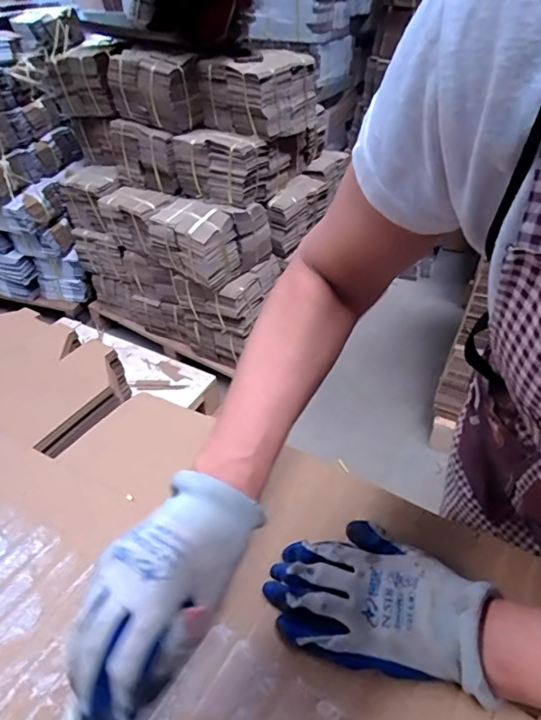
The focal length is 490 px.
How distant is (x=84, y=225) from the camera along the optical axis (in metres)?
1.797

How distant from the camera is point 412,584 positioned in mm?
378

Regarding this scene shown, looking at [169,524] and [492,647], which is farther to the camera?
[492,647]

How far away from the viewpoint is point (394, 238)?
0.357 meters

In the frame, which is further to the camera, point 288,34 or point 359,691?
point 288,34

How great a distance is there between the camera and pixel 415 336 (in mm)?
1673

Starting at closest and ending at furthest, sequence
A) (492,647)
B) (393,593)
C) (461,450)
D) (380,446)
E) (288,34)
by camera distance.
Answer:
(492,647), (393,593), (461,450), (380,446), (288,34)

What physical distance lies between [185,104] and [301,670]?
1.494 meters

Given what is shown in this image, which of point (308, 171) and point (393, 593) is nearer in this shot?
point (393, 593)

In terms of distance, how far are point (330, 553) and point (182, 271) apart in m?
1.215

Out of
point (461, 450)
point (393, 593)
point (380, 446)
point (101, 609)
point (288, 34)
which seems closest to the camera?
point (101, 609)

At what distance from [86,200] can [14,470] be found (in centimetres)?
134.7

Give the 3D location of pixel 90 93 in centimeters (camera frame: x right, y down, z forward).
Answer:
(-61.1, -90.7, 166.6)

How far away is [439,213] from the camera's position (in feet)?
0.956

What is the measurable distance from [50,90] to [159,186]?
2.400 ft

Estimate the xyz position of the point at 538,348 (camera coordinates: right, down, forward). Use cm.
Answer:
(13.8, -0.6, 25.3)

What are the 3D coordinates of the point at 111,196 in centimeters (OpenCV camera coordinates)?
(-53.1, -54.5, 163.1)

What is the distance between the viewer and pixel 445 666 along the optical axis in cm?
35.3

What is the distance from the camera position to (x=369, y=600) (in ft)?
1.234

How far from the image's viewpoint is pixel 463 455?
615 millimetres

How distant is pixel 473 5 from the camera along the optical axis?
0.693ft

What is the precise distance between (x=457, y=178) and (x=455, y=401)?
1.234 meters

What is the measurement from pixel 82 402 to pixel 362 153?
1.091 metres
